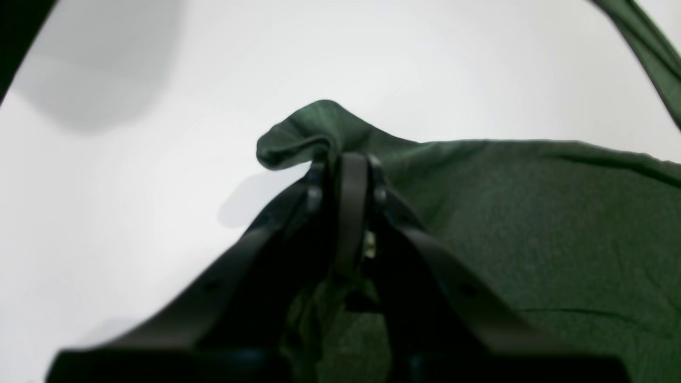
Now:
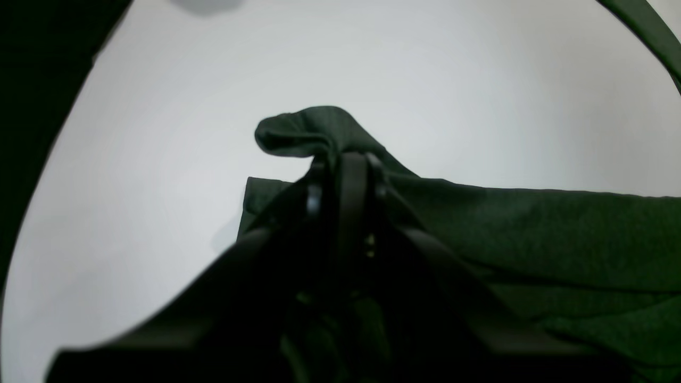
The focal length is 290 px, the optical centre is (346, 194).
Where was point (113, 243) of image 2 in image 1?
out of view
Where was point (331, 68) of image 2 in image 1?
hidden
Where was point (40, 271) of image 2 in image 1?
out of view
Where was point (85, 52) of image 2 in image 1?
out of view
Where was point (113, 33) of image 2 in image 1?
out of view
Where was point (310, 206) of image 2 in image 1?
on the gripper
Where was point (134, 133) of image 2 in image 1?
out of view
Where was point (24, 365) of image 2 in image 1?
out of view
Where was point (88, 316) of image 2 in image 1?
out of view
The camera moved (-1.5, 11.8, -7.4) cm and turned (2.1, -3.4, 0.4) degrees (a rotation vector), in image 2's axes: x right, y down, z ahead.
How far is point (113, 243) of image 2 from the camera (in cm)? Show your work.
Match in image 1: out of view, so can't triangulate
Depth by eye ≈ 16.6 cm
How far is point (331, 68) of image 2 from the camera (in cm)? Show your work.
Match in image 1: hidden, so can't triangulate
Depth by eye ≈ 23.6 cm
